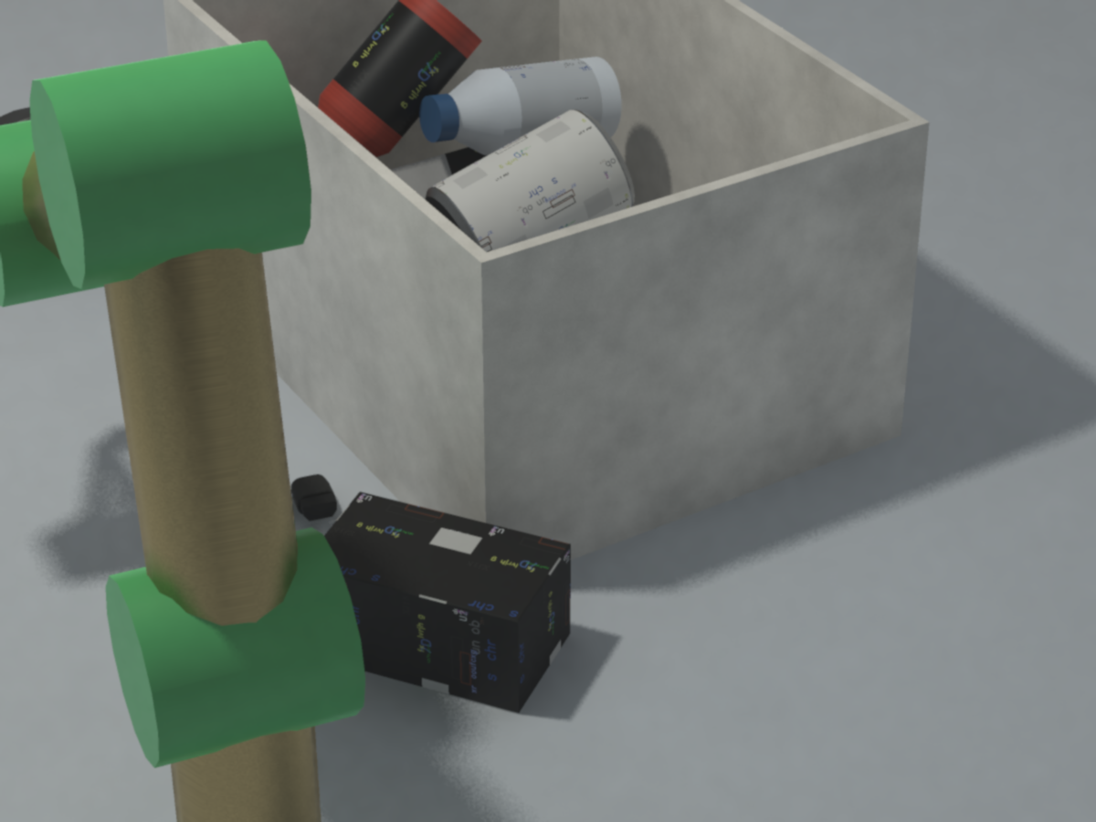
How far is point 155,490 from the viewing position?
1100mm

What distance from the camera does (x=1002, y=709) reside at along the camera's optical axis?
1426 mm

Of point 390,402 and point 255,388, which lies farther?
point 390,402

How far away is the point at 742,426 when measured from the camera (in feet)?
5.12

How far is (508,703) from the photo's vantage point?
1.42m

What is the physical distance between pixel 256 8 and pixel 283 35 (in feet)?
0.10

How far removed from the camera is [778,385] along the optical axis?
155.9 cm

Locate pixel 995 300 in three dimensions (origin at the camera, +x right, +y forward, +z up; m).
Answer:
(0.302, 1.775, 0.075)

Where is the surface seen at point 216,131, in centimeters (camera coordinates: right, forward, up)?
(-13.0, 103.0, 11.0)

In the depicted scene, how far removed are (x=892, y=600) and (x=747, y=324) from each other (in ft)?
0.59

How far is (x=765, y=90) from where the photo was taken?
5.390 ft

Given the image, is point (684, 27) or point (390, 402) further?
point (684, 27)

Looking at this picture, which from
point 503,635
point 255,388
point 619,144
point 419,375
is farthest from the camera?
point 619,144

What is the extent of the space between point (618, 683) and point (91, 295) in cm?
53.5

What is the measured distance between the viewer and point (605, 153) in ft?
5.18

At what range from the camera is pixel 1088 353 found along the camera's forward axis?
1.72 meters

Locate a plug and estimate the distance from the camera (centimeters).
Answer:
(313, 497), 156.5 centimeters

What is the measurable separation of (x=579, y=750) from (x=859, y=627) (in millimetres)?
190

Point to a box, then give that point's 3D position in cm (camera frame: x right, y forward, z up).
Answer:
[453,599], at (-5.0, 140.2, -10.1)
